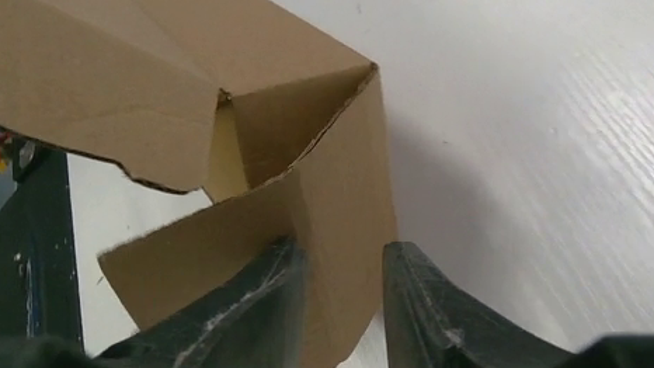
[request] how much distance between gripper fingers and the box at <341, 186>
[reply] 2.0 cm
